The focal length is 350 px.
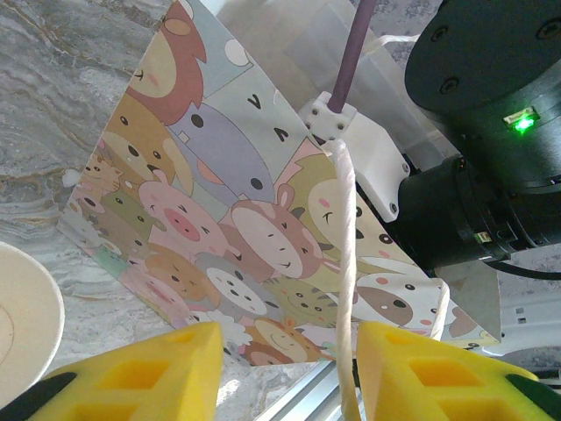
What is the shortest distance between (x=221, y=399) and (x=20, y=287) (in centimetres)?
22.2

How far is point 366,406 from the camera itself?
3.29 inches

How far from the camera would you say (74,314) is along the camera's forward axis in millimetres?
287

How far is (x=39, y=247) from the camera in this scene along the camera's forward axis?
286 mm

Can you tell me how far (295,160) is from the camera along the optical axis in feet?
0.447

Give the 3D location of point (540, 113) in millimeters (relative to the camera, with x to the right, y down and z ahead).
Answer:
(75, -28, 99)

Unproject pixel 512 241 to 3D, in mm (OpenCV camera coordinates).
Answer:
(107, 14, 160)

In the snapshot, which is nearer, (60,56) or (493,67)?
(493,67)

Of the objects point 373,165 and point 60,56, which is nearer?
point 373,165

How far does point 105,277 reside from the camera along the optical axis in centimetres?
31.2

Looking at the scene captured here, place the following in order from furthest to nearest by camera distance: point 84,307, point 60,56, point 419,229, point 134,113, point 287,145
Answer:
point 60,56, point 84,307, point 419,229, point 134,113, point 287,145

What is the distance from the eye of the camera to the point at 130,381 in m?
0.070

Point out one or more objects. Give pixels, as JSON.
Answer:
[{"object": "white handle", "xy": [348, 228]}]

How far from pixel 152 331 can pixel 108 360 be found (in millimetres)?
282

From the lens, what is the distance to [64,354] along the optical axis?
0.899ft

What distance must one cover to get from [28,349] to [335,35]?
0.827ft

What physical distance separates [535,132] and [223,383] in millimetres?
347

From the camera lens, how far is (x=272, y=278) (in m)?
0.202
